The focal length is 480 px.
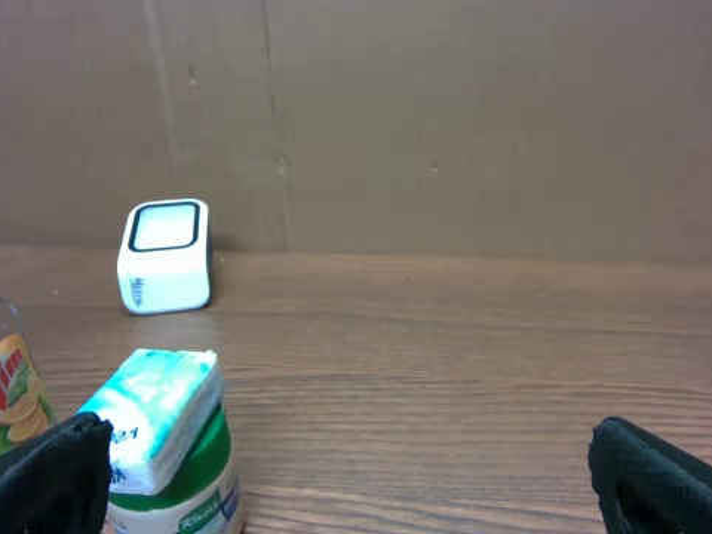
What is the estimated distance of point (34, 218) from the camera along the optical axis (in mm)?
703

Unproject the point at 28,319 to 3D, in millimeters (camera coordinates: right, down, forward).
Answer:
(-346, 56, 509)

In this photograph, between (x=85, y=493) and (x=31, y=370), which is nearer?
(x=85, y=493)

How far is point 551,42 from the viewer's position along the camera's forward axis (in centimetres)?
50.5

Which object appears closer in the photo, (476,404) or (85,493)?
(85,493)

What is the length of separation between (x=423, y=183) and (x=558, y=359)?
0.27 m

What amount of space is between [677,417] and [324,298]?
33.7cm

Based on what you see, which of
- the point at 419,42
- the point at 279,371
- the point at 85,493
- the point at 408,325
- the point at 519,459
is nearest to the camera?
the point at 85,493

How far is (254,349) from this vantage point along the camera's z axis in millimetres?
451

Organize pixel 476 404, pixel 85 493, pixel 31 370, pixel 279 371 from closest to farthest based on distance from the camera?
pixel 85 493
pixel 31 370
pixel 476 404
pixel 279 371

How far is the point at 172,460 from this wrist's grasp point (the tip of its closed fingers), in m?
0.15

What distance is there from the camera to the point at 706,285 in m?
0.53

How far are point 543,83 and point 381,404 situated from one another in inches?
15.37

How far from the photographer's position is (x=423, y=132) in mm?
567

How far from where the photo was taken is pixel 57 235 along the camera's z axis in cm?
71.0

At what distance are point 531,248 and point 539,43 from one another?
0.788ft

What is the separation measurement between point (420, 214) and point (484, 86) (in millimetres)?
167

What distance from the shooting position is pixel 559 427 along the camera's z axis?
346 mm

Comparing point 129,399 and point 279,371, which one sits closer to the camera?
point 129,399

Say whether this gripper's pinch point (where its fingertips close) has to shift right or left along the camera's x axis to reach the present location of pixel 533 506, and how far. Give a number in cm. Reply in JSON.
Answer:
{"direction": "right", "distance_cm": 10.7}

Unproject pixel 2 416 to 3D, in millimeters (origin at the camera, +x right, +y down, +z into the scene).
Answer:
(-199, 84, 271)

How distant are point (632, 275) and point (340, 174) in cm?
37.2

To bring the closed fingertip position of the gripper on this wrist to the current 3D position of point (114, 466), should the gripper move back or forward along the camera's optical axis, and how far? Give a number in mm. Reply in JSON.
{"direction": "forward", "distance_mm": 100}

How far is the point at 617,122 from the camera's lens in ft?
1.74

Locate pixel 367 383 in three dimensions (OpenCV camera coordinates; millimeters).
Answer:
(10, 97, 400)

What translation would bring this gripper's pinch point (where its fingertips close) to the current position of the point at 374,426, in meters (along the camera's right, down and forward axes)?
(0.013, 0.083, 0.261)

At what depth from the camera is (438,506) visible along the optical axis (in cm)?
29.2
